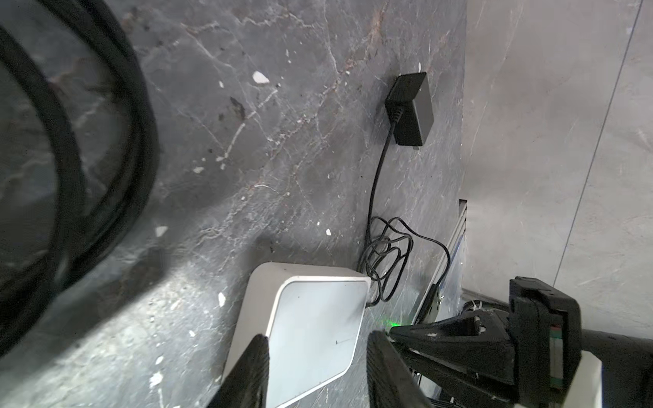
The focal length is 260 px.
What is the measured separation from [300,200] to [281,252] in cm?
3.1

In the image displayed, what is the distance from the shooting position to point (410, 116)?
219mm

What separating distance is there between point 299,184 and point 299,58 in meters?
0.065

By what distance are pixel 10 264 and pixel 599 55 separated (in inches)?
23.01

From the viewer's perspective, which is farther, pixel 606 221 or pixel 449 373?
pixel 606 221

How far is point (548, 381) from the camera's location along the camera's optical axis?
14.3 centimetres

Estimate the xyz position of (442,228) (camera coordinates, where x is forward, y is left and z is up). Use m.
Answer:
(0.455, -0.200, -0.039)

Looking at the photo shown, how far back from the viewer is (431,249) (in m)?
0.419

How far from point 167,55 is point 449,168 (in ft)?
1.381

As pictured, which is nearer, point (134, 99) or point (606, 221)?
point (134, 99)

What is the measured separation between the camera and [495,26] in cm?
40.7

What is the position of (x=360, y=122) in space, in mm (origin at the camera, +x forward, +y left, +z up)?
(197, -25, 58)

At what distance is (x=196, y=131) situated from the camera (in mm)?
104

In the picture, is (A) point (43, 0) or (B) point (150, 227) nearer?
(A) point (43, 0)

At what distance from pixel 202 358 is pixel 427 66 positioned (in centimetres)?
31.4

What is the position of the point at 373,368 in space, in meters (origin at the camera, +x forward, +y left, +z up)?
(0.079, -0.014, -0.046)

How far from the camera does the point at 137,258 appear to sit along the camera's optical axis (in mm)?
94

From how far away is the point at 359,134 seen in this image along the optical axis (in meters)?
0.200

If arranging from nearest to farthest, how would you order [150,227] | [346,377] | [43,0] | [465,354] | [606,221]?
[43,0]
[150,227]
[465,354]
[346,377]
[606,221]

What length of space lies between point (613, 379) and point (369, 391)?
0.152 m

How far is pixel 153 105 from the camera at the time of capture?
0.295ft

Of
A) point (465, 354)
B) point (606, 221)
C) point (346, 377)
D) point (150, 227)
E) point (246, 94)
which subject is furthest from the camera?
point (606, 221)

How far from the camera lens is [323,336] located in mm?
162
